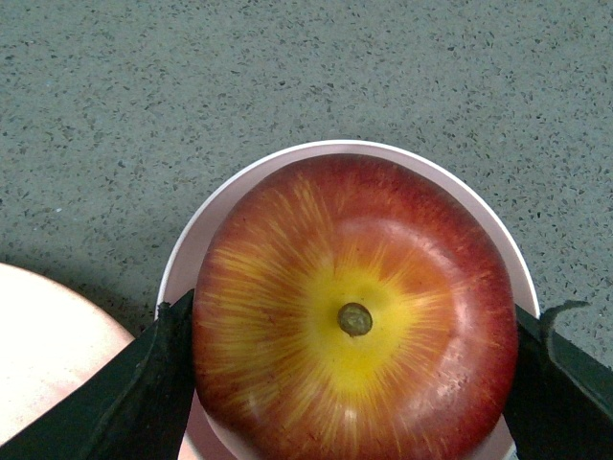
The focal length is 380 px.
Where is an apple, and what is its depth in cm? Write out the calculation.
Position in the image: (356, 334)
Edges: (193, 306), (513, 306)
Size in pixels = 513 − 193 = 320 px
Physical size ≈ 6.5 cm
Distance = focal length × physical size / size in pixels = 380 × 6.5 / 320 = 7.7 cm
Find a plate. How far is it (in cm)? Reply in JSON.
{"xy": [184, 253], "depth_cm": 12.0}
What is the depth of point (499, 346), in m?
0.07
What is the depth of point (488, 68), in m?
0.20
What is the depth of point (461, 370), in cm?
7.0
